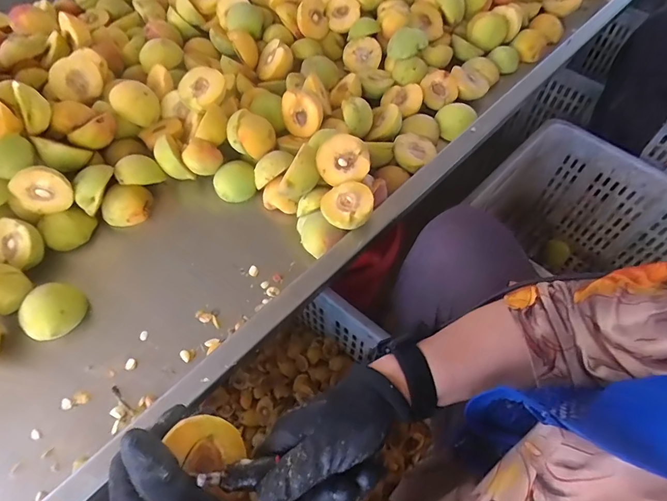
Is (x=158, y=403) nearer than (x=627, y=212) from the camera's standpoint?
Yes

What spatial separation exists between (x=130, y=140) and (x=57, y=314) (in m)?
0.262

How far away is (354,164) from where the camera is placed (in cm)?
48.3

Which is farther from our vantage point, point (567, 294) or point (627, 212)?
point (627, 212)

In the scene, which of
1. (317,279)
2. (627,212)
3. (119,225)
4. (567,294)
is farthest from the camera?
(627,212)

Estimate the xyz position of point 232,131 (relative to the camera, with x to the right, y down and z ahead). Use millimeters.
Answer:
(-129, -153, 529)

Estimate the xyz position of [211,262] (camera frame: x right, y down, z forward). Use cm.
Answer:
(-15.1, 1.4, 51.1)

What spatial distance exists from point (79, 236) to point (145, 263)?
0.300 feet

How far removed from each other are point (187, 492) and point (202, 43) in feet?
2.205

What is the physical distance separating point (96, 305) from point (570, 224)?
3.105 ft

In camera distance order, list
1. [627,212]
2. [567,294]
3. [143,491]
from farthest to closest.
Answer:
[627,212] > [567,294] > [143,491]

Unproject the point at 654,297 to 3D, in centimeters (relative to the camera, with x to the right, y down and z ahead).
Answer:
(22.2, 3.3, 28.5)

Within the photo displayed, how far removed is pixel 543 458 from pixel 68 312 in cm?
47.3

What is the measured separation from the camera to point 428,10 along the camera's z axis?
63.7cm

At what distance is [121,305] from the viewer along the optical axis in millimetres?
488

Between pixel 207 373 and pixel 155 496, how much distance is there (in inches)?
5.73

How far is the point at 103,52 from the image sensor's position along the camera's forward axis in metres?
0.633

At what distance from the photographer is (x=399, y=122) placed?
0.570 metres

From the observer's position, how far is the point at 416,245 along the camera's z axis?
0.459m

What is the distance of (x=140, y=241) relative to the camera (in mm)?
540

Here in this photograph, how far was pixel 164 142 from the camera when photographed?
542 mm

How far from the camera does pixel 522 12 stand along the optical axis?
674 millimetres

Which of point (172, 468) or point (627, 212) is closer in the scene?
point (172, 468)
